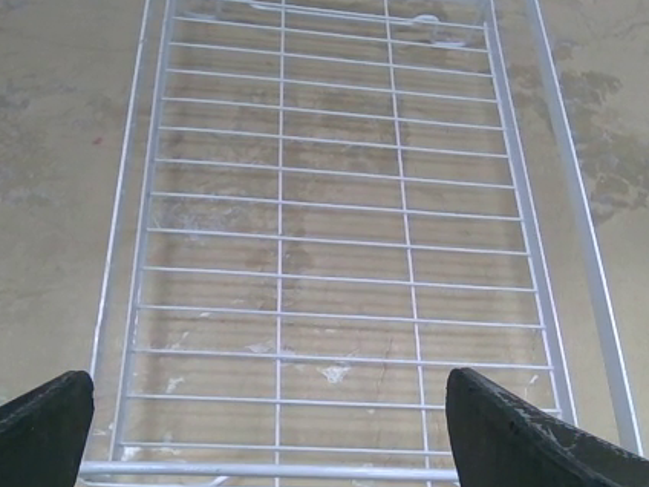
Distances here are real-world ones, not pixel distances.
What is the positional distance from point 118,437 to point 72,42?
32.7 centimetres

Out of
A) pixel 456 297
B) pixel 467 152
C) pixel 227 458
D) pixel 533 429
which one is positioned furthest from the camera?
pixel 467 152

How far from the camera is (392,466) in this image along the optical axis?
14.54 inches

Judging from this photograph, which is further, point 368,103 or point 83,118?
point 368,103

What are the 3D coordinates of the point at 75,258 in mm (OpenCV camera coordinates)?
(-172, 10, 403)

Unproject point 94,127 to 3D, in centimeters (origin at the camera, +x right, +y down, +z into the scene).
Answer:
(-17.7, -8.8, 45.5)

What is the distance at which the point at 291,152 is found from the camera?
471 millimetres

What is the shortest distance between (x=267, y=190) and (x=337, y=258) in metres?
0.075

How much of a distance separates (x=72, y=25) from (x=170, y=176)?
0.174 meters

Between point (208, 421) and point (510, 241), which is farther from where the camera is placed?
point (510, 241)

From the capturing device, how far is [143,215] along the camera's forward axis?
0.426m

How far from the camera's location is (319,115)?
49.1 cm

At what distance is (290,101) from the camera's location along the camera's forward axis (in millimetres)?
494

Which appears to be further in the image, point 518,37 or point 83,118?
point 518,37

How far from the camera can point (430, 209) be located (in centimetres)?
46.4

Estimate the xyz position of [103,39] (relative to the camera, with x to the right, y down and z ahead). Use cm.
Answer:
(-18.5, -17.0, 49.8)

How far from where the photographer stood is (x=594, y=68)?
564 millimetres

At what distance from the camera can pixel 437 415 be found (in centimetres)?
38.9

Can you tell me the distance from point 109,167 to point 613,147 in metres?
0.414

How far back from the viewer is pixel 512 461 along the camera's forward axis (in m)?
0.104

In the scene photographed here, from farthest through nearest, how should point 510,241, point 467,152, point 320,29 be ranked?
1. point 320,29
2. point 467,152
3. point 510,241

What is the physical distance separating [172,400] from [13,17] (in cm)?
35.5

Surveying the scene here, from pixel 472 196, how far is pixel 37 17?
0.389 metres
